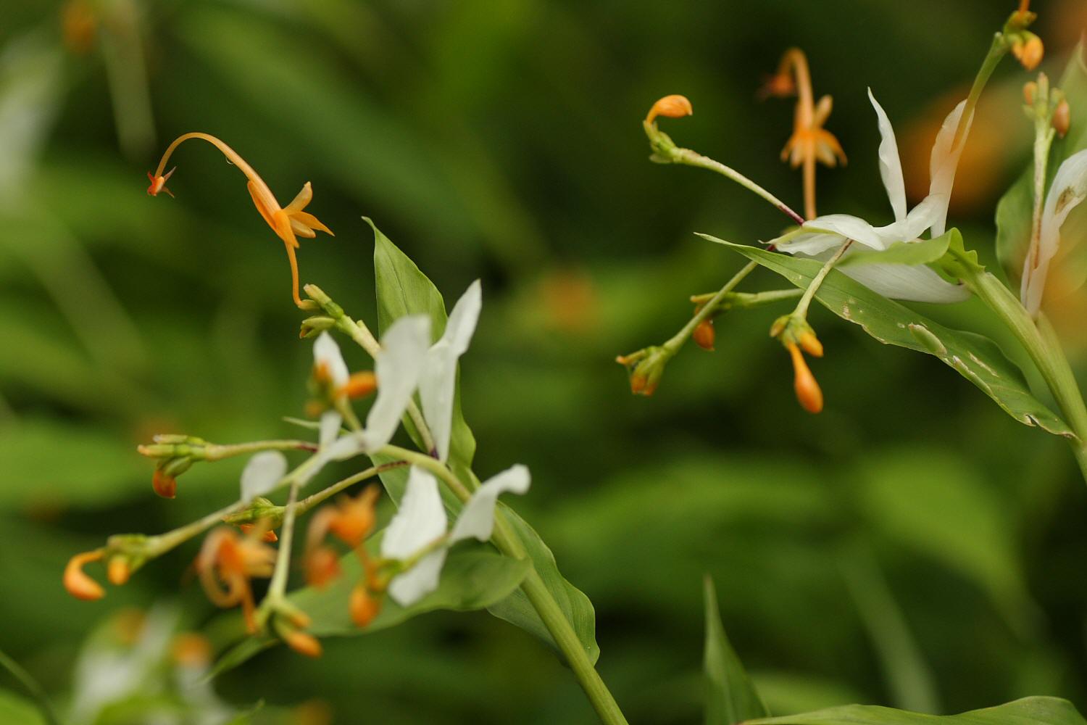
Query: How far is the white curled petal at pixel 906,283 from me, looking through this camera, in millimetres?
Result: approximately 292 millimetres
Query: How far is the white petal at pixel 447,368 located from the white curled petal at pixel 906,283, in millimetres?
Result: approximately 86 millimetres
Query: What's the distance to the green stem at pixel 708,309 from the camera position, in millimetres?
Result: approximately 287 millimetres
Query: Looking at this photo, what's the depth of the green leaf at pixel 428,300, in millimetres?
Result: approximately 292 millimetres
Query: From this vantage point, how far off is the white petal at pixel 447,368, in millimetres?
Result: approximately 269 millimetres
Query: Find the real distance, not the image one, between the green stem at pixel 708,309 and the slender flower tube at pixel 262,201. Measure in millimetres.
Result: approximately 84 millimetres
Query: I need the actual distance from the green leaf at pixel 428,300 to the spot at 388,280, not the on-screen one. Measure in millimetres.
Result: approximately 8 millimetres
